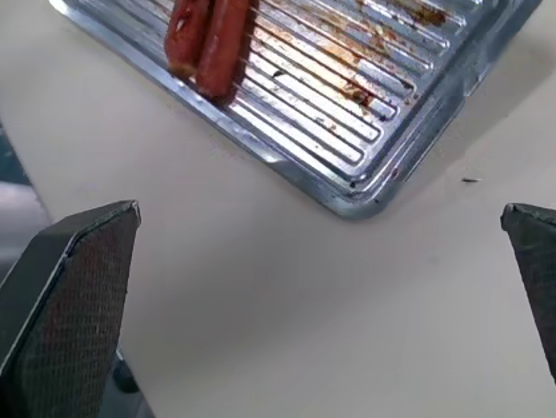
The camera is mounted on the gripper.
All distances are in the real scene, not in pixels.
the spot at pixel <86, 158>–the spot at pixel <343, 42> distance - 5.5 inches
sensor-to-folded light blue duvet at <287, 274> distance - not found
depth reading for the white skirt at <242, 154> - not in the image
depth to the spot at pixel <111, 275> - 3.3 inches
